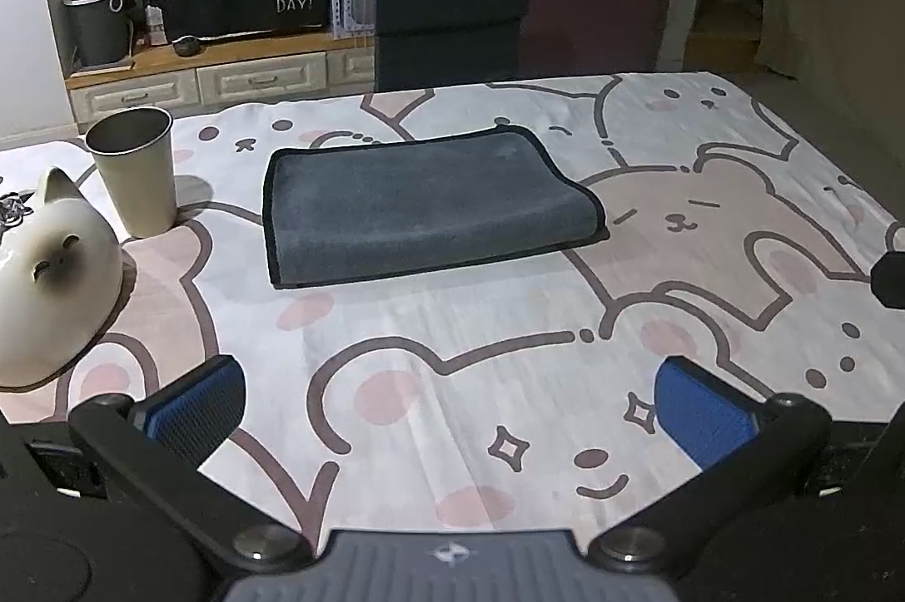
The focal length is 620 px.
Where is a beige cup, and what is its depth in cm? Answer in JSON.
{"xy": [139, 200], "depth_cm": 51.2}
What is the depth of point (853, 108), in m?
2.459
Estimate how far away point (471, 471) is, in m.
0.378
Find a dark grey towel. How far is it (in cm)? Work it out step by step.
Location: (476, 197)
Edges: (265, 221), (582, 186)
Size in pixels = √((582 - 265)² + (221 - 186)²) = 319 px
Physical size ≈ 29.9 cm
Distance from the camera = focal length × physical size / size in pixels = 620 × 29.9 / 319 = 58.1 cm
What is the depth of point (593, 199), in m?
0.559
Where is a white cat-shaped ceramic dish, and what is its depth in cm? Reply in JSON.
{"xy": [23, 306], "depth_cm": 36.6}
